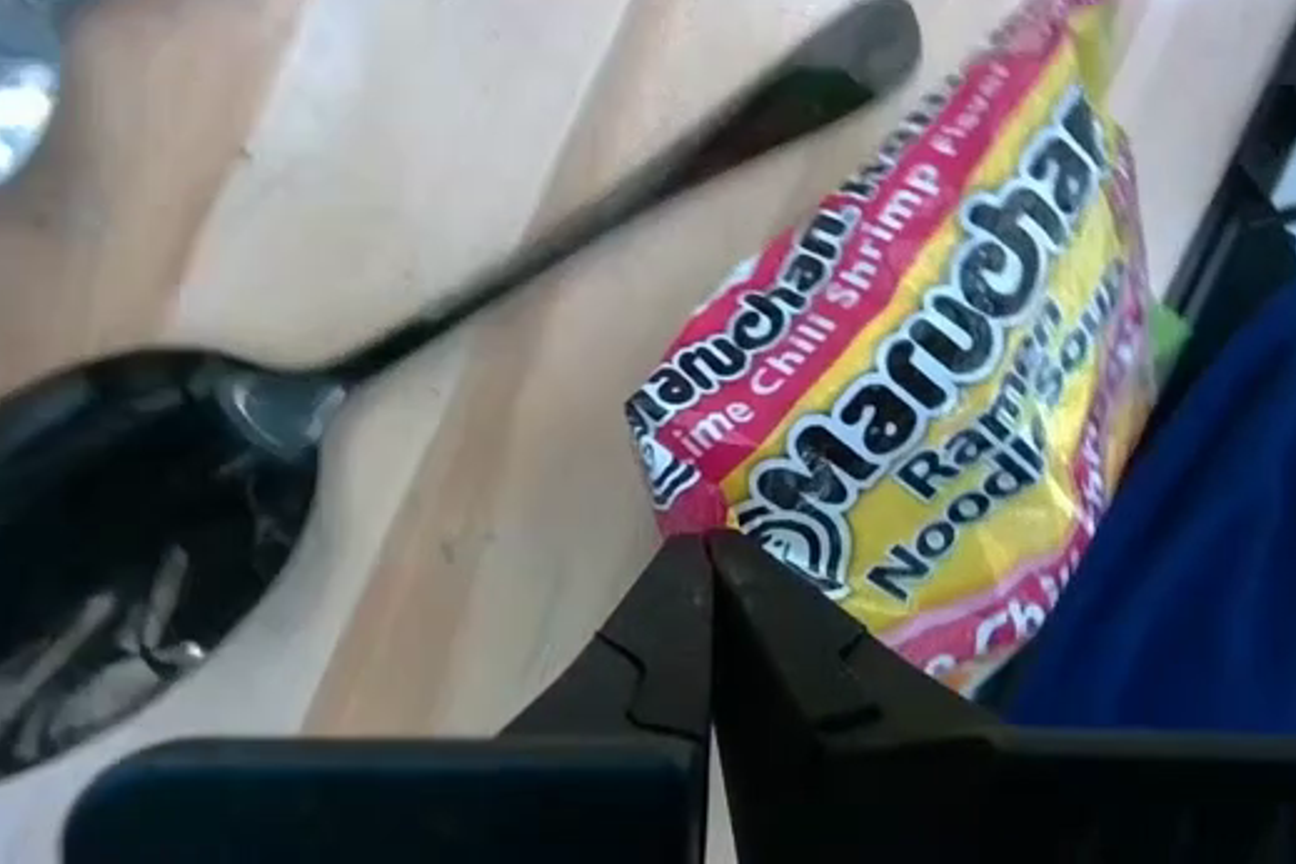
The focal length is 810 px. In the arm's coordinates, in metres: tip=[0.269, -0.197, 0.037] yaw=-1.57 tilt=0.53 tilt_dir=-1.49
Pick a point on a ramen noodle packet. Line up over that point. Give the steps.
Ramen noodle packet: at (887, 405)
Where the gripper would land: (557, 461)
Offset right in the picture ≈ 0.033 m
Offset up in the picture ≈ 0.017 m
Picture right, in the arm's axes = (cos(yaw), sin(yaw)) = (cos(-1.57), sin(-1.57)) = (0.001, -1.000)
Picture up, in the arm's axes = (-sin(yaw), cos(yaw)) = (1.000, 0.001)
Move = offset right × picture right + offset up × picture up = 0.033 × (0.001, -1.000) + 0.017 × (1.000, 0.001) = (0.017, -0.033) m
Goal = tip + move = (0.269, -0.197) + (0.017, -0.033) = (0.286, -0.230) m
Length of the move = √(0.017² + (-0.033)²) = 0.037 m
Lined up already (within 0.02 m)? 0.037 ≥ 0.02, so no
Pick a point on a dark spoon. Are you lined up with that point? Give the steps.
Dark spoon: at (46, 573)
Where the gripper would land: (557, 461)
Offset right in the picture ≈ -0.075 m
Offset up in the picture ≈ 0.007 m, after correcting for the viewing angle (in raw pixels, the point is below the landing spot)
Picture right, in the arm's axes = (cos(yaw), sin(yaw)) = (cos(-1.57), sin(-1.57)) = (0.001, -1.000)
Picture up, in the arm's axes = (-sin(yaw), cos(yaw)) = (1.000, 0.001)
Move = offset right × picture right + offset up × picture up = -0.075 × (0.001, -1.000) + 0.007 × (1.000, 0.001) = (0.007, 0.075) m
Goal = tip + move = (0.269, -0.197) + (0.007, 0.075) = (0.276, -0.122) m
Length of the move = √(0.007² + 0.075²) = 0.075 m
Lined up (within 0.02 m)? 0.075 ≥ 0.02, so no
